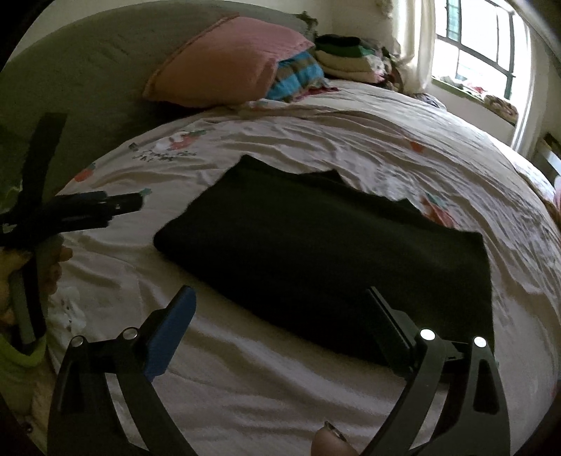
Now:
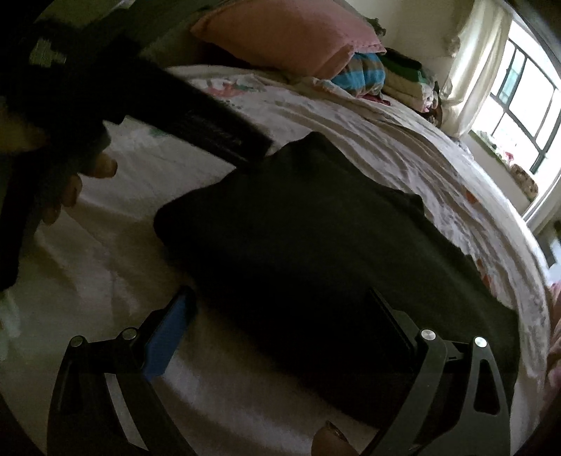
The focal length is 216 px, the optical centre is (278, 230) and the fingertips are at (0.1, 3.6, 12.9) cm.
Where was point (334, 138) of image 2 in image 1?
[264, 150]
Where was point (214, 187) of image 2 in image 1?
[183, 216]
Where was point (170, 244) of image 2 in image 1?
[171, 257]
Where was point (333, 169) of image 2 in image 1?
[261, 177]
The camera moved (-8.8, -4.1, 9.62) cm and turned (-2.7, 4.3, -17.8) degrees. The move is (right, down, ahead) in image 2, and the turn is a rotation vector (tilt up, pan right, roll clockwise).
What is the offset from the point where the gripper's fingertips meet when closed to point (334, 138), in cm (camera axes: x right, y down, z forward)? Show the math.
In image 1: (264, 150)
Lens distortion: too large to triangulate
Estimated depth ≈ 30.6 cm
Right of the camera ≈ 8.6 cm
Down from the camera ≈ -14.4 cm
Offset = (right, down, depth) − fingertips = (8.6, -14.4, 30.6) − (0.1, 3.6, 12.9) = (8.5, -18.0, 17.7) cm
Between the fingers? no
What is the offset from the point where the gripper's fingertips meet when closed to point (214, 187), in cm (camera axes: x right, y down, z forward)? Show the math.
In image 1: (183, 216)
Lens distortion: too large to triangulate
Estimated depth ≈ 14.4 cm
Right of the camera ≈ -4.5 cm
Down from the camera ≈ -3.0 cm
Offset = (right, down, depth) − fingertips = (-4.5, -3.0, 14.4) − (0.1, 3.6, 12.9) = (-4.6, -6.6, 1.5) cm
Between the fingers? no
